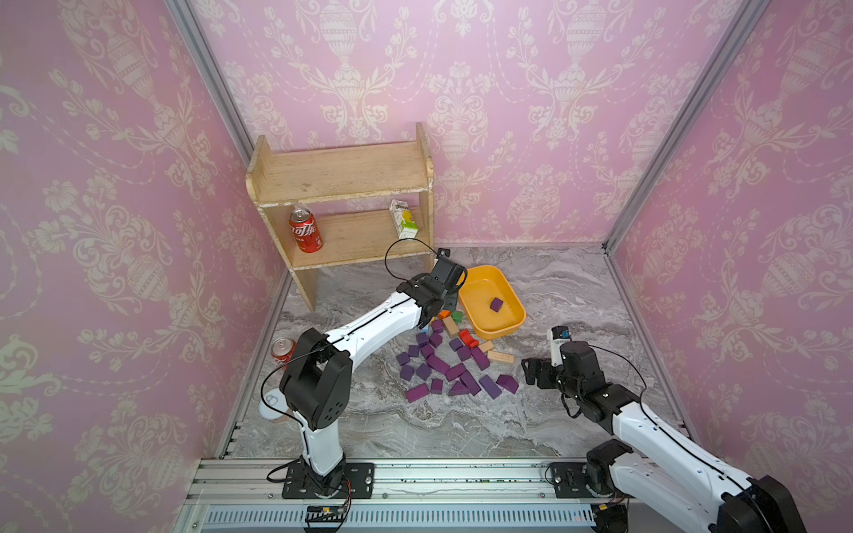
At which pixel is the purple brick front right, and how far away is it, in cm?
(492, 389), 88.7 cm
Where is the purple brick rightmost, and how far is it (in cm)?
(508, 382), 88.0 cm
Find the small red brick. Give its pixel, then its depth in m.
(465, 335), 0.981 m
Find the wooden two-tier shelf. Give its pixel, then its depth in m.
(325, 207), 1.145 m
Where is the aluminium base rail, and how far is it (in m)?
(410, 495), 0.741 m
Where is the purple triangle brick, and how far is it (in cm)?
(458, 388), 87.1 cm
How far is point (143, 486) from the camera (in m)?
0.636
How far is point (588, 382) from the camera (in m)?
0.650
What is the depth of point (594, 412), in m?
0.606
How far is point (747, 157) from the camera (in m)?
0.729
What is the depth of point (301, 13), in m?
0.726
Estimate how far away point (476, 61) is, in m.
0.796
